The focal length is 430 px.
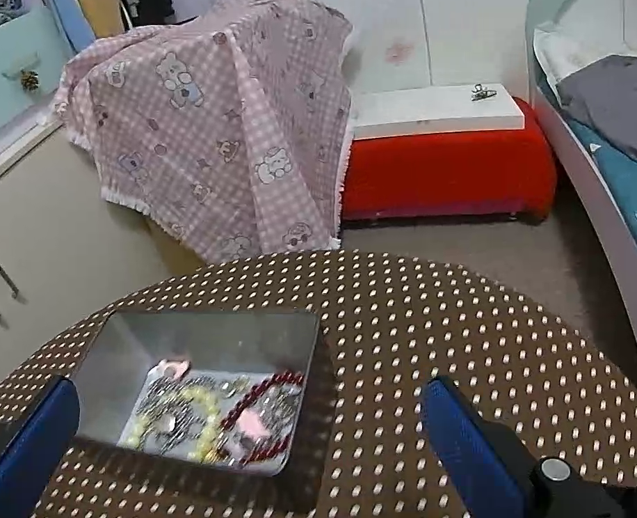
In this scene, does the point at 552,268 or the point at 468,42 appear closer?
the point at 552,268

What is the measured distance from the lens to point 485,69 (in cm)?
135.2

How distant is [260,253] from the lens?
3.431ft

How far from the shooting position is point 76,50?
93.0 cm

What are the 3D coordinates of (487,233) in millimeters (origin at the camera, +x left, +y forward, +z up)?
(-570, 1367, 84)

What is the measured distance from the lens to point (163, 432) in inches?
9.92

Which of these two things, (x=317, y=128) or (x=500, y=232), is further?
(x=500, y=232)

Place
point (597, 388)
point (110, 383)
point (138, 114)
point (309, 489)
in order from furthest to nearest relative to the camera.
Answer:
point (138, 114)
point (110, 383)
point (597, 388)
point (309, 489)

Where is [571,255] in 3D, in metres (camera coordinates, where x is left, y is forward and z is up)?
(-0.820, 1.208, 0.010)

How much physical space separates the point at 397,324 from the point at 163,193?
87.4 cm

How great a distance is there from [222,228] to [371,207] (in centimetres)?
56.7

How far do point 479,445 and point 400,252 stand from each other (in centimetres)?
132.3

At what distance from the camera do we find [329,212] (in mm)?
1131

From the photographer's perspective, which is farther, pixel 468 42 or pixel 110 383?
pixel 468 42

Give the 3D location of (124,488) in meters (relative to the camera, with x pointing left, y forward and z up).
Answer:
(0.118, 0.225, -0.147)

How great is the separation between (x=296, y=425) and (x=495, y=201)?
4.284 ft

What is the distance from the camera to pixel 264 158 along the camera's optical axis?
0.846 meters

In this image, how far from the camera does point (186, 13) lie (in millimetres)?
1278

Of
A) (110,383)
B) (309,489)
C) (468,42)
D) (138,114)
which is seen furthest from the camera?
(468,42)

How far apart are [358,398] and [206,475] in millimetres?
110

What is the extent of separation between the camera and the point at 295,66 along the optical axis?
1045mm

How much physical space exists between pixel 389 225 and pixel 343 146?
36.0 cm

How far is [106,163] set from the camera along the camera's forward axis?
0.951m
